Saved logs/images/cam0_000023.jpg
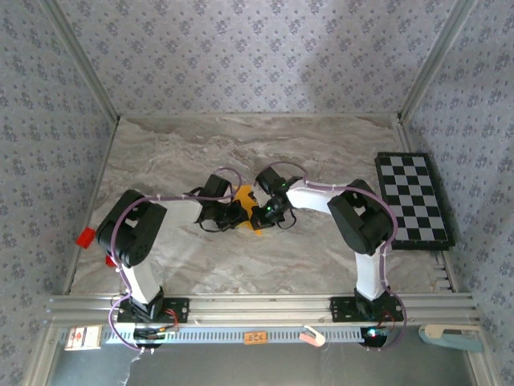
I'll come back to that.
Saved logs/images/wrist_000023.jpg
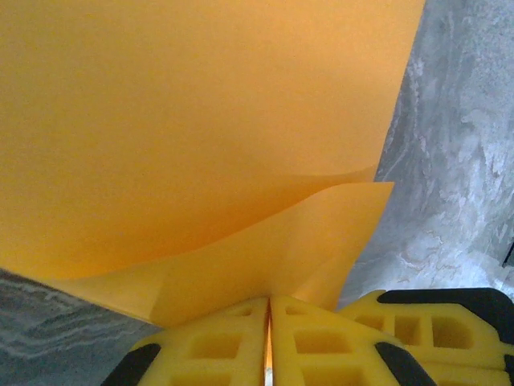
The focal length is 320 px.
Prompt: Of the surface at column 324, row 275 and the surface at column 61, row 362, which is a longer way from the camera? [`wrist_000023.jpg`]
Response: the surface at column 324, row 275

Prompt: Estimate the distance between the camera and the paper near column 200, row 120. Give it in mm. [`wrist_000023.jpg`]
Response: about 58 mm

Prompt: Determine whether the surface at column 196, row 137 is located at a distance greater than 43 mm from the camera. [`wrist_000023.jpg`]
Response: yes

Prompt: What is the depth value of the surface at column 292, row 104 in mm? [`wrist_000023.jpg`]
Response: about 71 mm

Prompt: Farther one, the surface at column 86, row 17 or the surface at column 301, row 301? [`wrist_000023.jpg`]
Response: the surface at column 301, row 301

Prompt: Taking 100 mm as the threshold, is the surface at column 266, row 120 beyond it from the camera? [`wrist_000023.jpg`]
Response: no

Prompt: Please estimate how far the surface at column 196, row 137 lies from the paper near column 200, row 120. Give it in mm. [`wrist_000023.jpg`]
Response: about 3 mm

